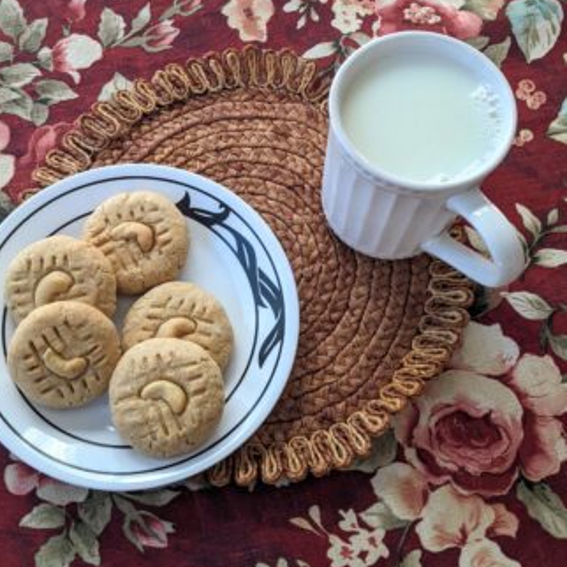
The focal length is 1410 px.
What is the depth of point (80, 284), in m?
0.691
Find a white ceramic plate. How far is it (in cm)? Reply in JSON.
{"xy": [208, 263], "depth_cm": 72.9}
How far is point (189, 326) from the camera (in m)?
0.690
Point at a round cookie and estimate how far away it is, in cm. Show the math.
Pixel: (166, 397)
Opposite edges: (152, 455), (180, 338)
Size in pixels = √((180 - 152)² + (455 - 338)²) = 120 px
True size ≈ 5.7 cm
Depth = focal length × true size / size in pixels = 1410 × 5.7 / 120 = 67.0 cm
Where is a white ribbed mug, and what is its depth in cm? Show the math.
Pixel: (416, 203)
Opposite edges: (375, 39), (472, 279)
Size in pixels = √((472 - 375)² + (279 - 39)²) = 259 px
True size ≈ 12.6 cm
Depth = focal length × true size / size in pixels = 1410 × 12.6 / 259 = 68.6 cm
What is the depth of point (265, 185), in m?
0.764
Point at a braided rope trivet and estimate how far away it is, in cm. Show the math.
Pixel: (333, 280)
Opposite edges: (178, 66), (390, 418)
Size in pixels = √((390 - 178)² + (418 - 66)²) = 411 px
True size ≈ 21.7 cm
Depth = focal length × true size / size in pixels = 1410 × 21.7 / 411 = 74.4 cm
